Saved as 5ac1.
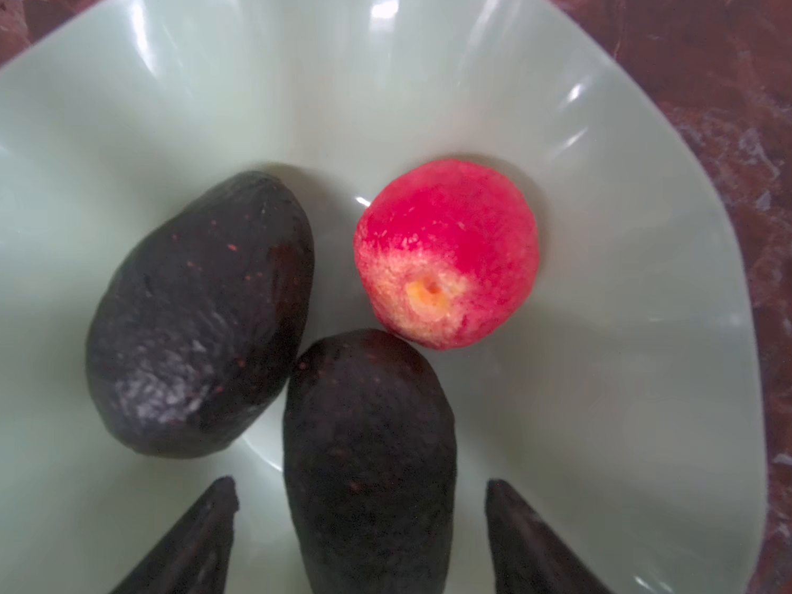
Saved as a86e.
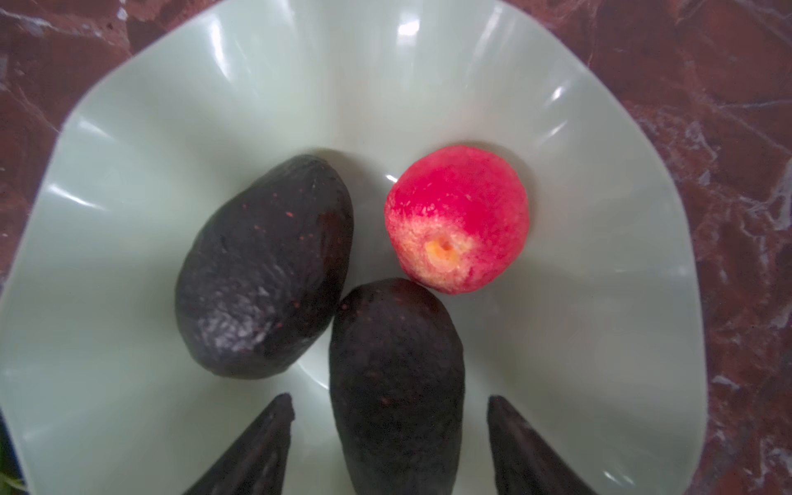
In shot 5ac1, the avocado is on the left.
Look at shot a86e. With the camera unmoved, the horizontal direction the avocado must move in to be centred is right.
